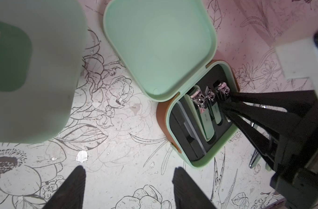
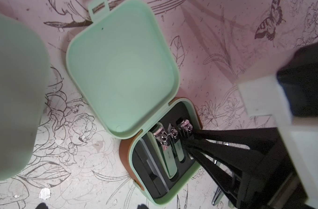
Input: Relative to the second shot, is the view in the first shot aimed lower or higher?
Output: lower
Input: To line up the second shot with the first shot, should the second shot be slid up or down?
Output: up
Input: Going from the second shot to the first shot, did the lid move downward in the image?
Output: no
